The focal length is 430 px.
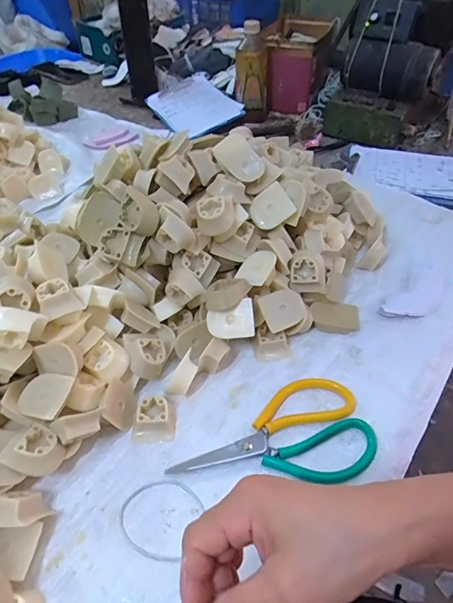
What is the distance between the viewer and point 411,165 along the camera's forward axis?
761 millimetres

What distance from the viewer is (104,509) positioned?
0.373 meters

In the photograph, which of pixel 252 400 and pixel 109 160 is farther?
pixel 109 160

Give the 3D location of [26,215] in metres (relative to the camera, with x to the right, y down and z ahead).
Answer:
(-0.258, -0.110, 0.550)

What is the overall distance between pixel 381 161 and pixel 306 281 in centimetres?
41.8

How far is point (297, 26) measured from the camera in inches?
38.61

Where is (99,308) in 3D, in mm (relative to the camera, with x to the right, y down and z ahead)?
(-135, 8, 455)

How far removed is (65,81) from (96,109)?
167 millimetres

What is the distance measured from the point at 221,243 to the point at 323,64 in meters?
0.616

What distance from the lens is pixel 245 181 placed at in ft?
1.642

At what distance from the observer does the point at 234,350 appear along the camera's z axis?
19.23 inches

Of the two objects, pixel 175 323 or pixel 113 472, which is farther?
pixel 175 323

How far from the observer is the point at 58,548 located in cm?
34.9

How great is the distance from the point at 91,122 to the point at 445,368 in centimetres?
85.2

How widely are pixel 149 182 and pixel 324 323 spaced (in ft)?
0.853

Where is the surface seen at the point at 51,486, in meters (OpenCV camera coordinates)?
(-0.158, 0.167, 0.384)

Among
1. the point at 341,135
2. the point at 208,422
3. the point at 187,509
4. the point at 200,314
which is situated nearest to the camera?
the point at 187,509

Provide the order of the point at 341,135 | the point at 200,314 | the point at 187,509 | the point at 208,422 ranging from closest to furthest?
the point at 187,509
the point at 208,422
the point at 200,314
the point at 341,135

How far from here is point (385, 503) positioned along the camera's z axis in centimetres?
23.7

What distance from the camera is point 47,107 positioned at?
0.891 metres

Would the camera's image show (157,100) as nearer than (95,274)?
No

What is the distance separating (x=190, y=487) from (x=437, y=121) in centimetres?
83.8

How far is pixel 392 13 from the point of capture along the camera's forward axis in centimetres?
71.1
